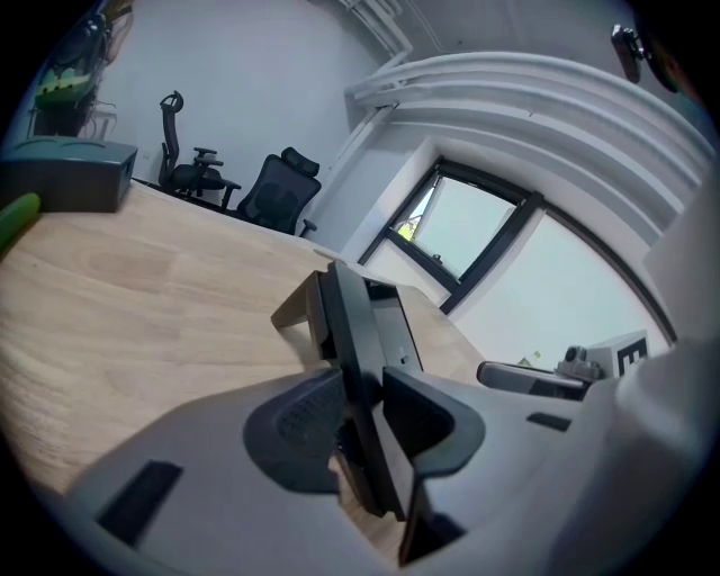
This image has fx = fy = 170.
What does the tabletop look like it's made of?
Light-coloured wood
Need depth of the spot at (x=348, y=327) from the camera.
4.0 inches
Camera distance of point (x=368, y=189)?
55.8 inches
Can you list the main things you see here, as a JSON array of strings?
["gripper", "dark flat object held in the gripper", "table", "office chairs", "window", "pipes", "dark grey box-shaped object", "green object"]
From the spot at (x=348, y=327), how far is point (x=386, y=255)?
59.5 inches
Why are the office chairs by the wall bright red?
They aren't red; they're black.
